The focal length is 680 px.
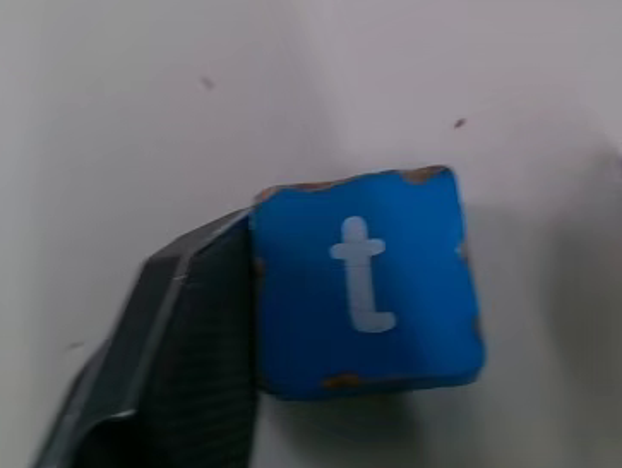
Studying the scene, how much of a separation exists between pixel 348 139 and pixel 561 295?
0.144ft

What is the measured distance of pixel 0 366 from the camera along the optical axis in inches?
4.56

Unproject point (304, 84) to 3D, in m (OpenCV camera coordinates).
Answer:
(-0.001, -0.027, 0.123)

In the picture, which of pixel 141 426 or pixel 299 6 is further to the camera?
pixel 299 6

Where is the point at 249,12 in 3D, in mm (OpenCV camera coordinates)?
(-12, -43, 129)

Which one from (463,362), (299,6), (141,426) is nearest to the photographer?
(141,426)

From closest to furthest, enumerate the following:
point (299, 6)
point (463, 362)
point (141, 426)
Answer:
point (141, 426), point (463, 362), point (299, 6)

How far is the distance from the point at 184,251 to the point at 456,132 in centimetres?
5.3

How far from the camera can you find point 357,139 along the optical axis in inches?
4.66

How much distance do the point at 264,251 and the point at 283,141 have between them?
0.030 metres

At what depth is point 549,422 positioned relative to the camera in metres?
0.099

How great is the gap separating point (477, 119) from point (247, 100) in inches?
1.65

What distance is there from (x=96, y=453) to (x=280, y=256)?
38mm

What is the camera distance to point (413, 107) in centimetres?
11.8

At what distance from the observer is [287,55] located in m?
0.126

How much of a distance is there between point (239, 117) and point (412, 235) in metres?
0.045

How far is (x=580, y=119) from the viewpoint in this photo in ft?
0.358

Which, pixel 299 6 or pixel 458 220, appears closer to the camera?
pixel 458 220

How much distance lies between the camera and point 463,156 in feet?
0.368

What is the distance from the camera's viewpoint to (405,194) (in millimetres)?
96

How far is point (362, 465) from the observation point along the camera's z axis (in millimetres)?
105

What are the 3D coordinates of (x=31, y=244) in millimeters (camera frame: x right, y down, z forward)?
(-49, 2, 122)
